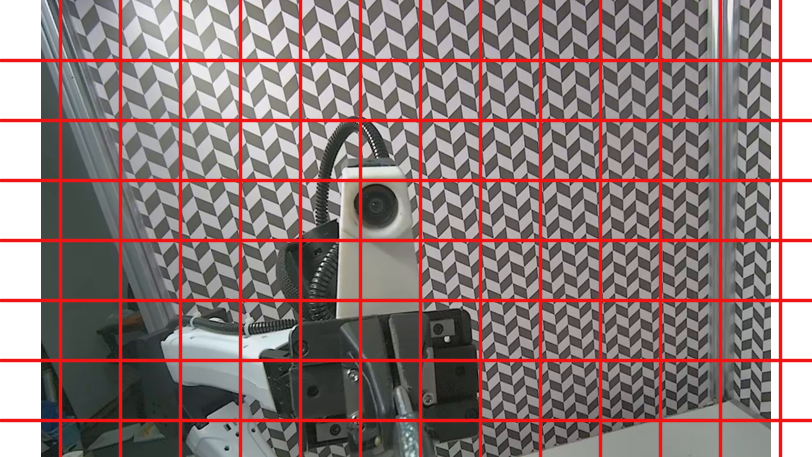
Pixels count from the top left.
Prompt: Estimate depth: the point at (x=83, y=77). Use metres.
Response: Somewhere near 0.689 m.

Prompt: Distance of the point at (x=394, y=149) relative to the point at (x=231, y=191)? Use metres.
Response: ~0.275 m

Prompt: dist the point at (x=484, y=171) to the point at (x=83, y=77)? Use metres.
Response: About 0.617 m, straight-line.

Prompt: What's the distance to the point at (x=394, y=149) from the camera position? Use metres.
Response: Estimated at 0.712 m.

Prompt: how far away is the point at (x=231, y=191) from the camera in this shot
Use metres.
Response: 0.714 m, roughly.

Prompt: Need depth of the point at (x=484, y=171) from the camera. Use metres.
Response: Estimated at 0.721 m.

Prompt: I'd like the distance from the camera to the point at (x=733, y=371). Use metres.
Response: 0.733 m.

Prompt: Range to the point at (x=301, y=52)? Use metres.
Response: The point at (x=301, y=52) sits about 0.695 m away.

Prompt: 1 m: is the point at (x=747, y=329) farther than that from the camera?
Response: No.

